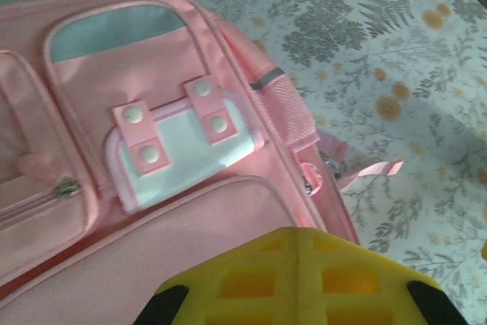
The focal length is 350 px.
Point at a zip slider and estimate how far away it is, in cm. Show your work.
Pixel: (68, 186)
Edge pixels: (62, 198), (71, 179)
Size in the image = √((71 − 62)² + (198 − 179)²) = 21 px
Actual size ≈ 1.4 cm
Depth = focal length × actual size / size in the image = 350 × 1.4 / 21 = 23.3 cm
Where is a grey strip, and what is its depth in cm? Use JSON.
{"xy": [258, 86], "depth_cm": 37.3}
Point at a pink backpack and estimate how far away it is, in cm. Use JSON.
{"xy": [157, 143], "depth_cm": 27.0}
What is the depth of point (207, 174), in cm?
28.1
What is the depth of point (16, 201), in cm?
22.7
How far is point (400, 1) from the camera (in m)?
0.602
